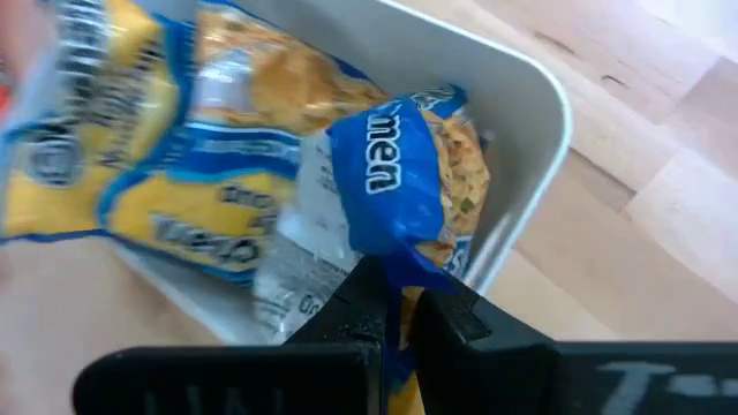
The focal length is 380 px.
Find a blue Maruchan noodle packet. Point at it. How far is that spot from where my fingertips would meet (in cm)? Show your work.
Where the fingertips would meet: at (404, 272), depth ~ 10.9 cm
Blue Maruchan noodle packet: at (411, 173), depth ~ 8.3 cm
Ahead = object depth - fingertip depth = 8.3 - 10.9 = -2.6 cm
Right of the fingertips ~ -0.1 cm
Down from the fingertips ~ -2.6 cm
Distance = sqrt(ahead**2 + right**2 + down**2) = sqrt((-2.6)**2 + (-0.1)**2 + (-2.6)**2) = 3.7 cm
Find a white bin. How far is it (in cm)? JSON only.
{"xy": [411, 51], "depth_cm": 14.4}
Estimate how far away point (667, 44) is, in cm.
18.0
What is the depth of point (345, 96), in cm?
14.9
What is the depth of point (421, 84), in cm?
15.4
